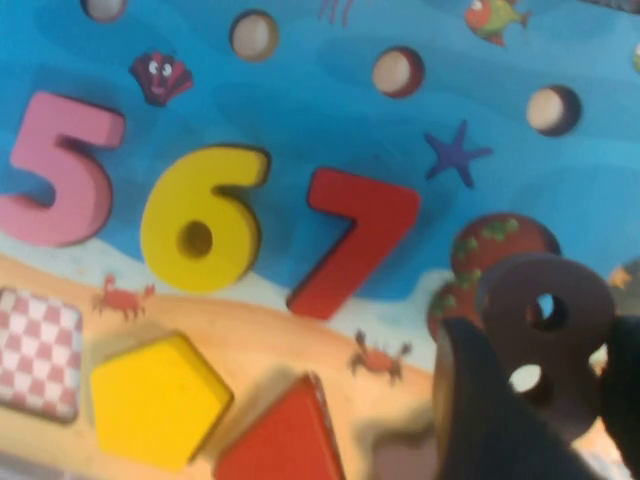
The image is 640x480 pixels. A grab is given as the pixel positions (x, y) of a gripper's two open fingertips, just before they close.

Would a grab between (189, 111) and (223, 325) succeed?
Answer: Yes

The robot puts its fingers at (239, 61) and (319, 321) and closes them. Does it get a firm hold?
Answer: No

